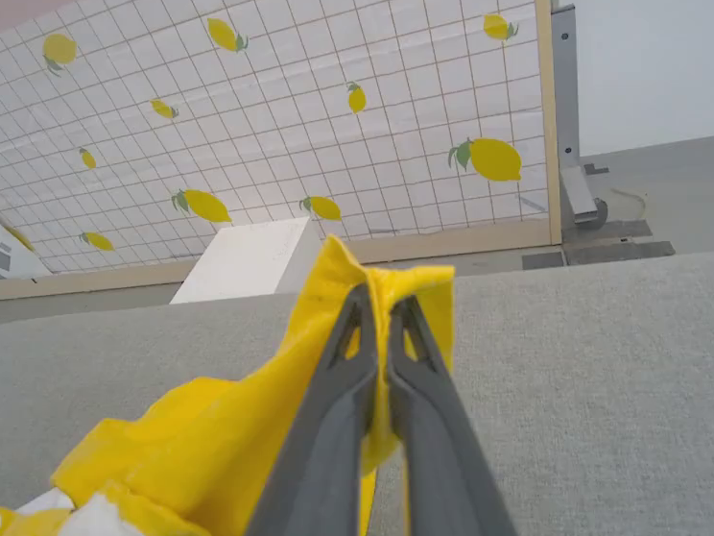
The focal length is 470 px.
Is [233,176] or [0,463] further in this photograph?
[233,176]

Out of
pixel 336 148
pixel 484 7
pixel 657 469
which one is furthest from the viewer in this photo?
pixel 336 148

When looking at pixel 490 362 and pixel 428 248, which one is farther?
pixel 428 248

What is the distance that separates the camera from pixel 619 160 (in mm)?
918

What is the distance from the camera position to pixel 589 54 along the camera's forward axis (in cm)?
80.4

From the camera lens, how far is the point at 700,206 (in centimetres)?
84.9

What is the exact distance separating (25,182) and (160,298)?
1.276 ft

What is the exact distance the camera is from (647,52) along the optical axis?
30.74 inches

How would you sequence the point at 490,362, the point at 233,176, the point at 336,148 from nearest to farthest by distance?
the point at 490,362
the point at 336,148
the point at 233,176

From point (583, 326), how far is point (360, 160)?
604 millimetres

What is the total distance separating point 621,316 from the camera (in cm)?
29.6

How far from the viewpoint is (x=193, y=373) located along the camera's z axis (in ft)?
1.21

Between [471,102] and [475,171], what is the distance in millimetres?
123

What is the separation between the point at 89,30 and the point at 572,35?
0.81 meters

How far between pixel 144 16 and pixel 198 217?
0.40m

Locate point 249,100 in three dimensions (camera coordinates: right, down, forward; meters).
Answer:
(-0.183, -0.286, 0.805)

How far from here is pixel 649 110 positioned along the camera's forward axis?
2.771 ft

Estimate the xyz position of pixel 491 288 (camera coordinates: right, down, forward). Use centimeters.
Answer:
(10.1, 1.6, 35.2)

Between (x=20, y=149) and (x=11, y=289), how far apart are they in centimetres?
55.7

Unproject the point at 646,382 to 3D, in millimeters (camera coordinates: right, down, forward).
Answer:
(157, 62, 254)

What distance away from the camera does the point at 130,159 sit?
94.9 centimetres

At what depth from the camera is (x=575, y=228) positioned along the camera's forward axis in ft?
2.83

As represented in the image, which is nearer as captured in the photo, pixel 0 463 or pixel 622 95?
pixel 0 463
